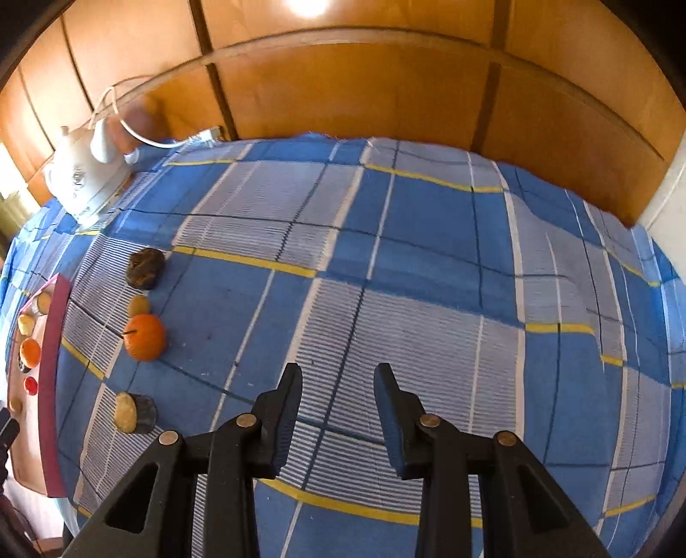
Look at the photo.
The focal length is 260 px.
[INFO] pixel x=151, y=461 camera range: 0.05 meters
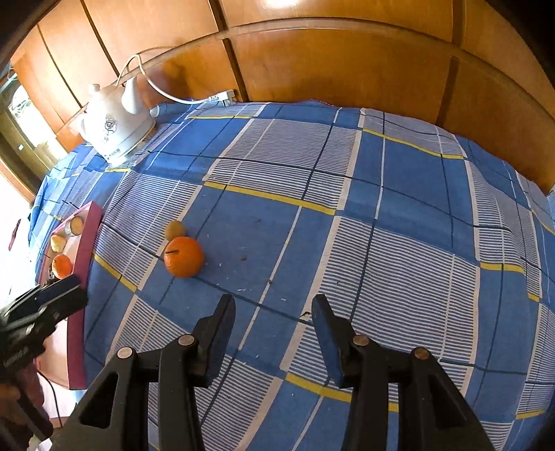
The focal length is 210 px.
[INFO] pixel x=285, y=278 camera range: 0.19 meters
